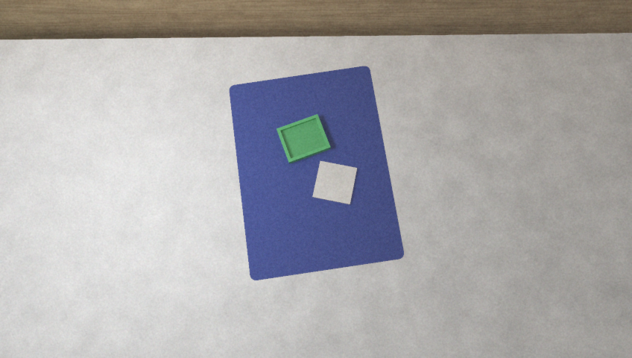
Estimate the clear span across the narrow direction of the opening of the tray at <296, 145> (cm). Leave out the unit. 6.7
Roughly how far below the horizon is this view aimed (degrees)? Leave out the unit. 76
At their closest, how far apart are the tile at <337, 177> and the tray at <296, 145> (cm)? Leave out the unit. 1.8
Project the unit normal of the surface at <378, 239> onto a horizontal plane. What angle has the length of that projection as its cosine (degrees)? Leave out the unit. 90
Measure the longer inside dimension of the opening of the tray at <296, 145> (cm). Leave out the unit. 8.1
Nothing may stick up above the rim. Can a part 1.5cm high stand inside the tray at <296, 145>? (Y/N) N.
